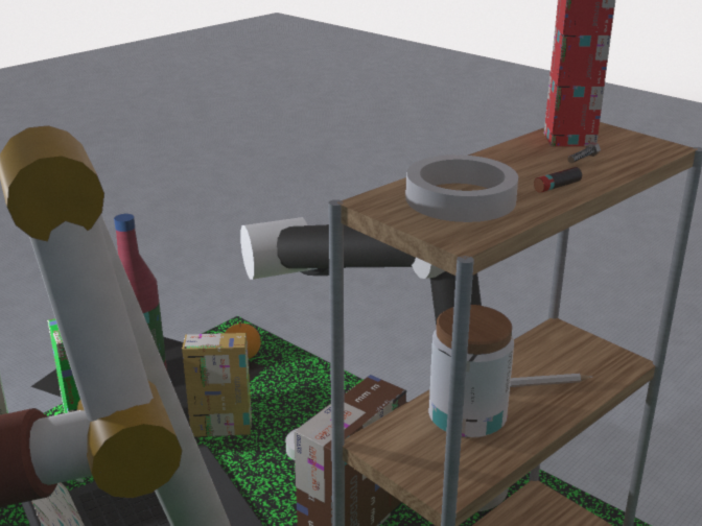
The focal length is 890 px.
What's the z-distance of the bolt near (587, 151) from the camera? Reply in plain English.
In camera coordinates, the bolt near (587, 151) has a depth of 89 cm.
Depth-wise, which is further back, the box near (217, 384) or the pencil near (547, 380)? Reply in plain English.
Between the box near (217, 384) and the pencil near (547, 380), the greater distance from the camera belongs to the box.
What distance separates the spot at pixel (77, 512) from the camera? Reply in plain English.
Relative to the camera, the spot at pixel (77, 512) sits at a depth of 121 cm.
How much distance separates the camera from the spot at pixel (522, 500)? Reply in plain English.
Seen from the camera, the spot at pixel (522, 500) lies at a depth of 123 cm.
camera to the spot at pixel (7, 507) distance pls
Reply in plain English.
In this image, the depth of the spot at pixel (7, 507) is roughly 125 cm.
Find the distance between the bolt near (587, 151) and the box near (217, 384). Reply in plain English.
Taking depth into account, the bolt near (587, 151) and the box near (217, 384) are 69 cm apart.
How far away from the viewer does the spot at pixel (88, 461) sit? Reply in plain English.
In camera coordinates, the spot at pixel (88, 461) has a depth of 71 cm.
